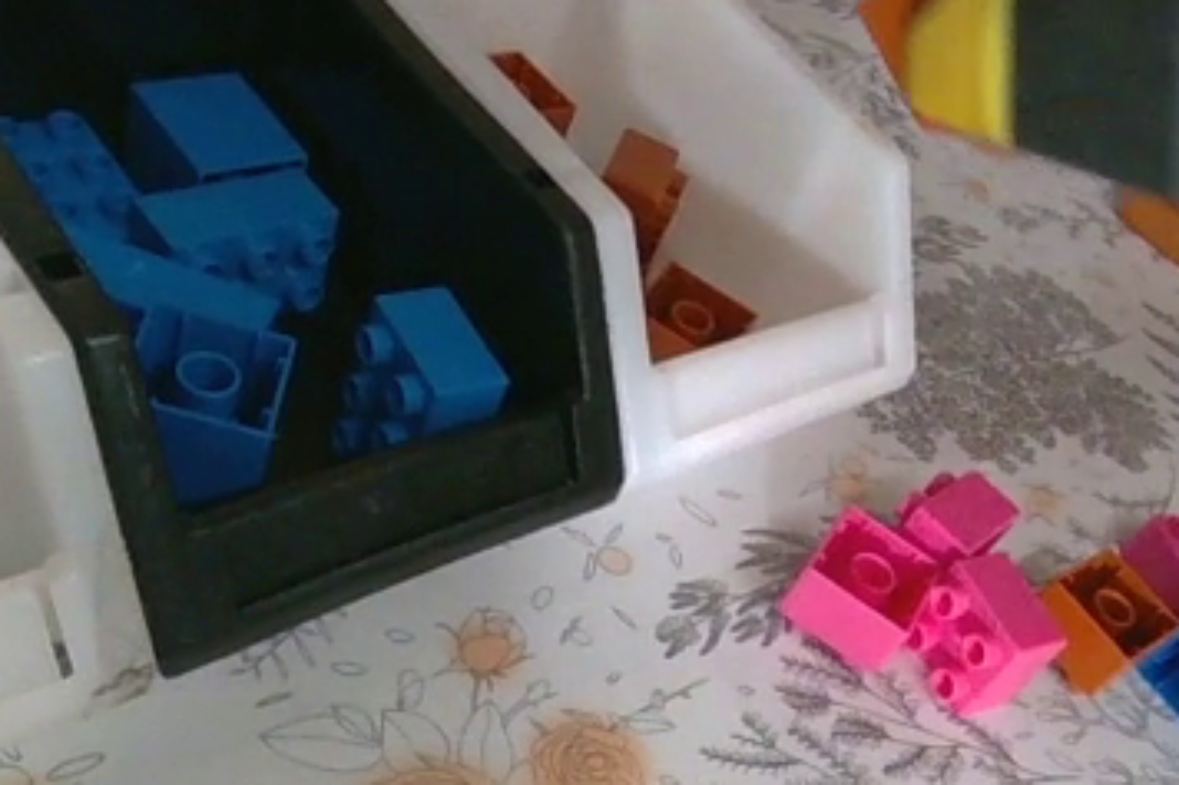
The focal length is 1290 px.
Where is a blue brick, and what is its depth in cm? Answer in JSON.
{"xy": [200, 127], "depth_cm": 33.6}
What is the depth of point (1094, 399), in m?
0.477
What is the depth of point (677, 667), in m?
0.328
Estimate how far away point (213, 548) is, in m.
0.245
